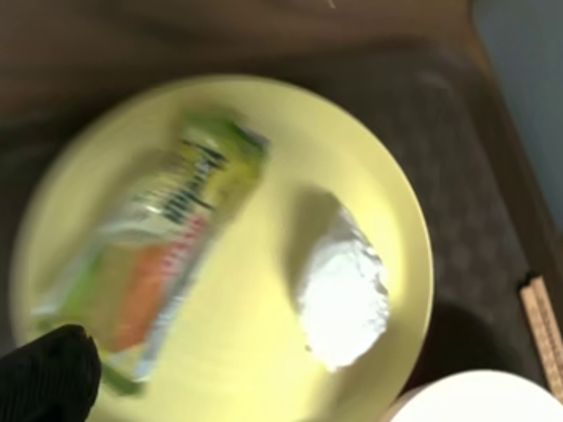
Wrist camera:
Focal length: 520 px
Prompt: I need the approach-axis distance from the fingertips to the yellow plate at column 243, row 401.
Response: approximately 0.097 m

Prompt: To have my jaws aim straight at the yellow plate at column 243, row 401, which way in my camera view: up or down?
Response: down

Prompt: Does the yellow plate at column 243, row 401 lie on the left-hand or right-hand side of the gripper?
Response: left

